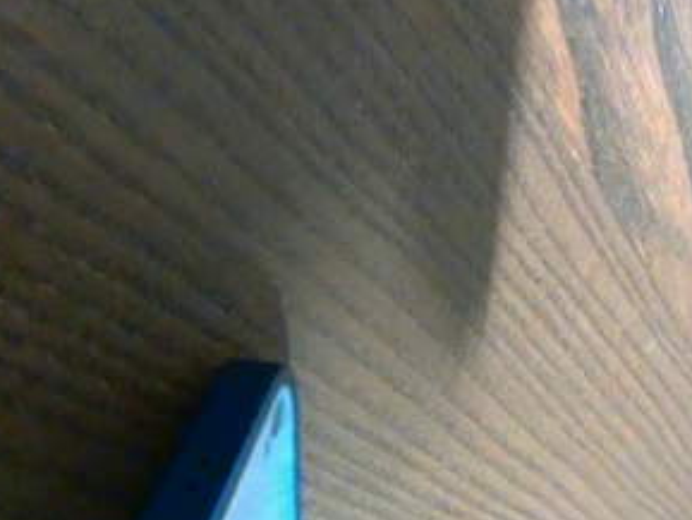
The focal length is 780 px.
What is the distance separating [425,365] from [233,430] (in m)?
0.040

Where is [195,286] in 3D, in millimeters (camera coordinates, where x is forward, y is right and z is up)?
(85, -16, -3)

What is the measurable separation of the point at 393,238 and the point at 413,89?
0.062 ft

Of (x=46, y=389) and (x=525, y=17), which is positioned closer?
(x=46, y=389)

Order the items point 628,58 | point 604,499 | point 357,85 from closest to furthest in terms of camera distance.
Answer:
point 357,85
point 628,58
point 604,499

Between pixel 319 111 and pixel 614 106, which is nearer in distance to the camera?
pixel 319 111

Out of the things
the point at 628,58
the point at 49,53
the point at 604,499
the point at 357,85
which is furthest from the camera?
the point at 604,499

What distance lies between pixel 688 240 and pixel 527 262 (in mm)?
51

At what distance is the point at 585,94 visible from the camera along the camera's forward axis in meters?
0.116

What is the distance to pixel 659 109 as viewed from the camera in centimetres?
13.0

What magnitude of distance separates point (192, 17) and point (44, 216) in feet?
0.075

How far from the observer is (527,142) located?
111 millimetres

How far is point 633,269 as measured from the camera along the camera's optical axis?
144mm

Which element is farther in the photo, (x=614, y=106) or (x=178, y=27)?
(x=614, y=106)

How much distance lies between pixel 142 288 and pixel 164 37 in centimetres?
2.5

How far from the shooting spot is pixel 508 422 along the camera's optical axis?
136 mm

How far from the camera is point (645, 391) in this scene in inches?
6.60

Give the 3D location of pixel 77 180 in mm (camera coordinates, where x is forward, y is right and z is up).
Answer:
(73, -25, 7)

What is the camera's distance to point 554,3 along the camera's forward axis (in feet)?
0.342

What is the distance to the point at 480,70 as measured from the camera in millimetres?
100

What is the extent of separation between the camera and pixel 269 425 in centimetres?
8.9

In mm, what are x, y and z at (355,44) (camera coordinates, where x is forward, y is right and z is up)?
(87, 1, 23)
